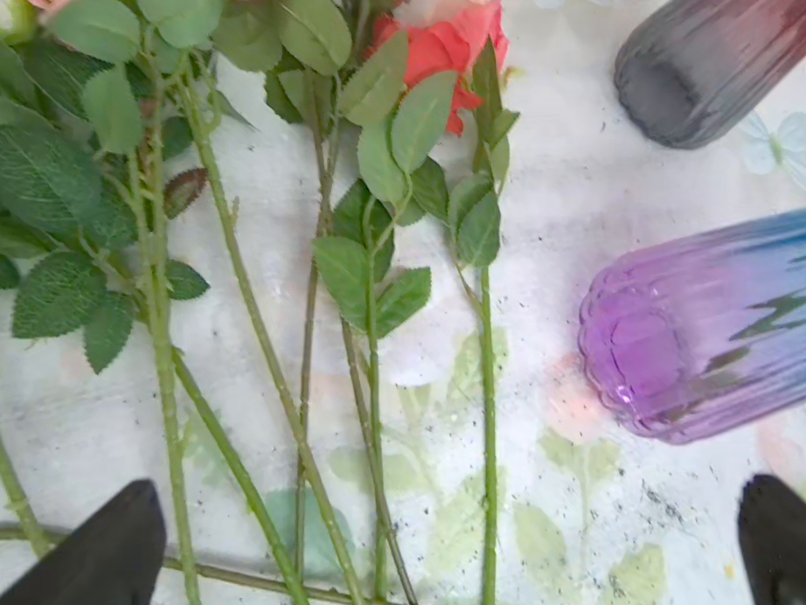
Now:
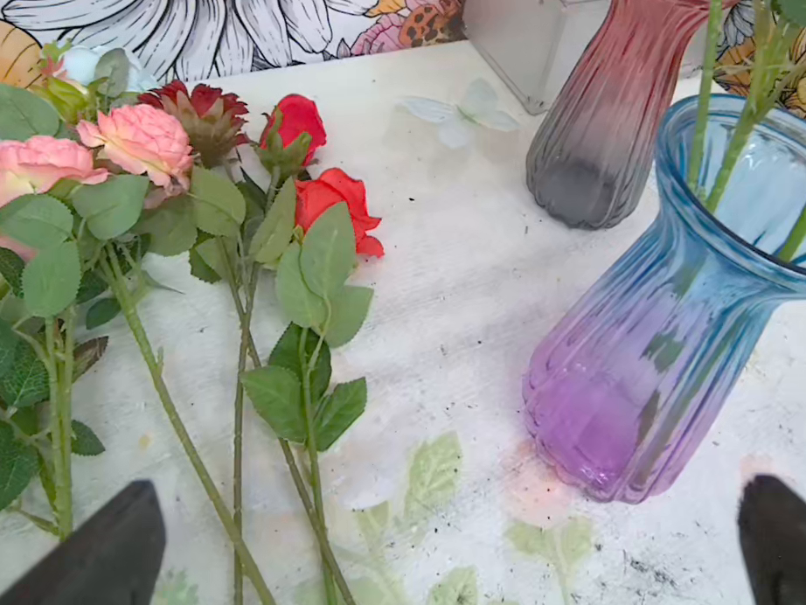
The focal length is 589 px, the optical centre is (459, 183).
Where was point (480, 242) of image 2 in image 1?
[555, 127]
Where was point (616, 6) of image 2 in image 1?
out of view
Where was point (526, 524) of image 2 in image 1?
[559, 435]
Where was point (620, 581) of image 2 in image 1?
[635, 507]
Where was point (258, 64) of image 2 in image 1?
out of view
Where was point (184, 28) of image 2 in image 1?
out of view
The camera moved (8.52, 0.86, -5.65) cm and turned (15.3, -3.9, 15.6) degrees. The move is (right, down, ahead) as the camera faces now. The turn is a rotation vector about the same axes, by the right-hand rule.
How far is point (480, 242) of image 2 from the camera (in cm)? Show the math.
Same point in image 1: (555, 127)
Lens distortion: small
With the camera's turn undone = (555, 127) rotated by (-15.3, 3.9, -15.6) degrees = (600, 254)
Disparity in x = 600 - 480 = 120 px
Pixels from centre = 600 - 459 = 141 px
Depth = (focal length * move right - pixels from centre * move ahead) / disparity = (589 * 8.52 - 141 * (-5.65)) / 120 = (5018.28 - (-796.65)) / 120 = 5814.93 / 120 = 48.5 cm
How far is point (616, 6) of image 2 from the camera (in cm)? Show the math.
Same point in image 1: out of view, so can't triangulate
Depth by eye ≈ 41.2 cm
